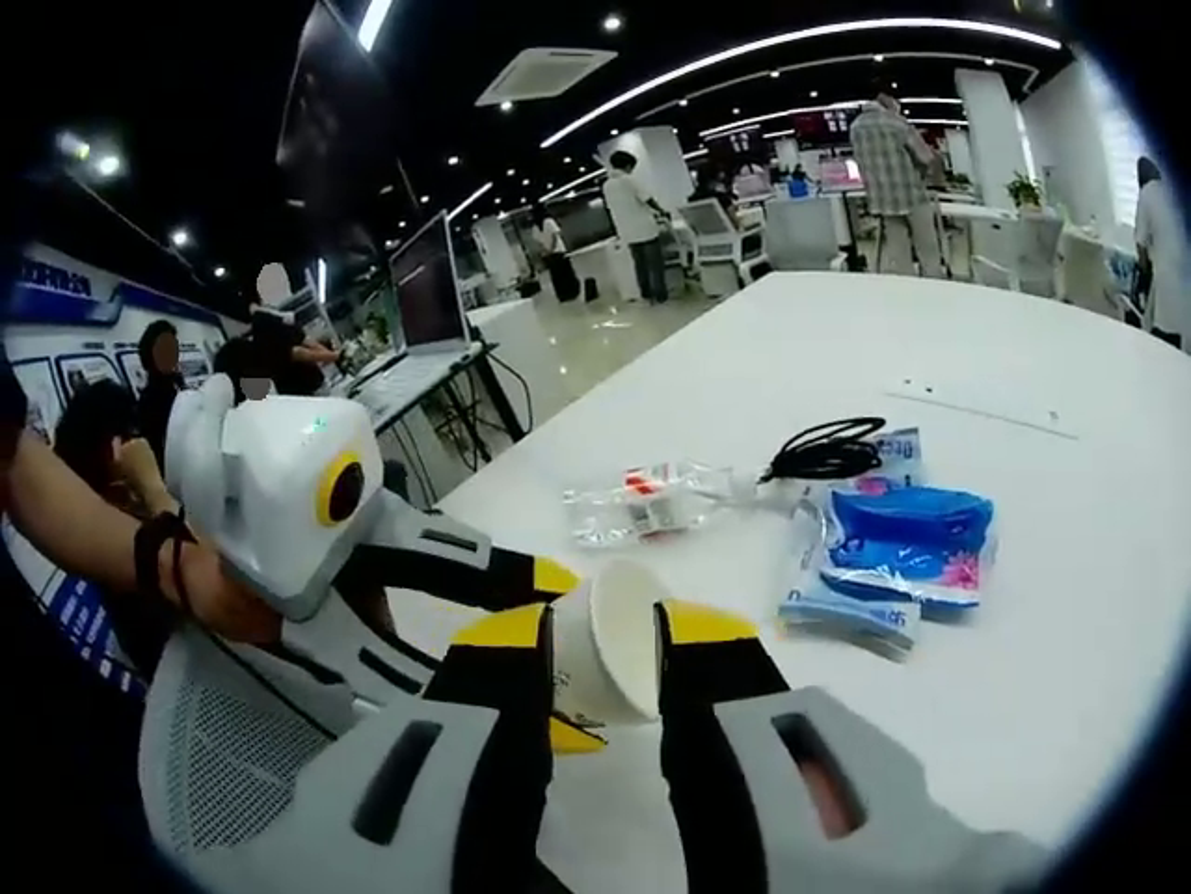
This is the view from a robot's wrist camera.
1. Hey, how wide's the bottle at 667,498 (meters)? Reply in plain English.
Side to side, the width of the bottle at 667,498 is about 0.058 meters.
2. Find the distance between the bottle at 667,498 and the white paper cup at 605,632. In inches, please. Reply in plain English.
Measured point to point, the bottle at 667,498 and the white paper cup at 605,632 are 8.1 inches apart.
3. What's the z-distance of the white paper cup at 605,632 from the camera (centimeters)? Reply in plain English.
The depth of the white paper cup at 605,632 is 12.0 centimeters.
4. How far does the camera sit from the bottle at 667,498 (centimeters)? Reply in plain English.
Seen from the camera, the bottle at 667,498 lies at a depth of 31.8 centimeters.
